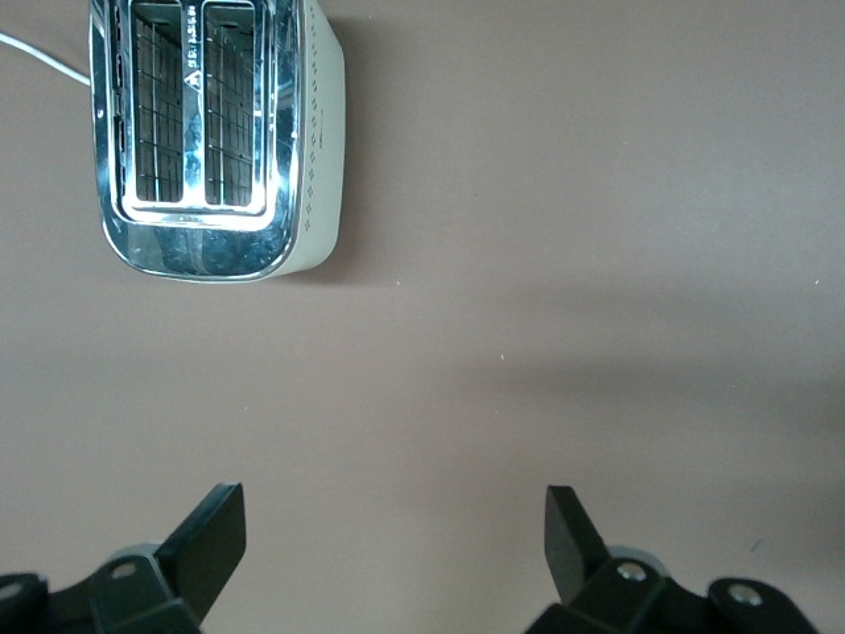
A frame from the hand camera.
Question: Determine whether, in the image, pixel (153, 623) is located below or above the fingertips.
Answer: below

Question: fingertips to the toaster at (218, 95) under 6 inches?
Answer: no

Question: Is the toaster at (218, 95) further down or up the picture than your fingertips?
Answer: up

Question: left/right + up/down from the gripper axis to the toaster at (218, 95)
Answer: left 5.9 inches and up 8.5 inches

